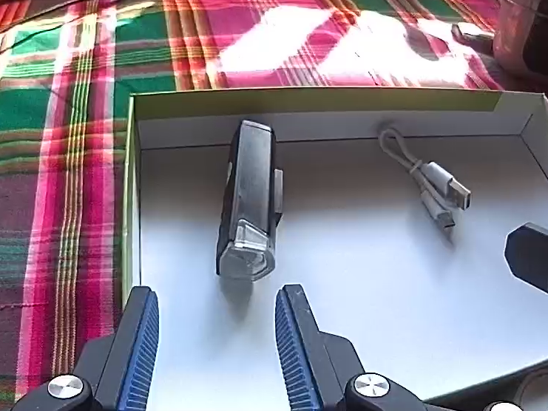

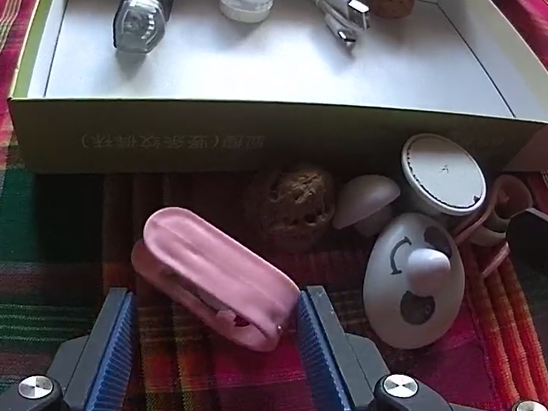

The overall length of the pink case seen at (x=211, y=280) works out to five centimetres.
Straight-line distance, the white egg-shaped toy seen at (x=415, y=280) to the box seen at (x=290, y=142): six centimetres.
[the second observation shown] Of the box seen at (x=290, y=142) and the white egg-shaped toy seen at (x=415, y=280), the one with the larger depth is the box.
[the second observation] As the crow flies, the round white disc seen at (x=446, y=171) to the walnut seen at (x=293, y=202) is six centimetres.
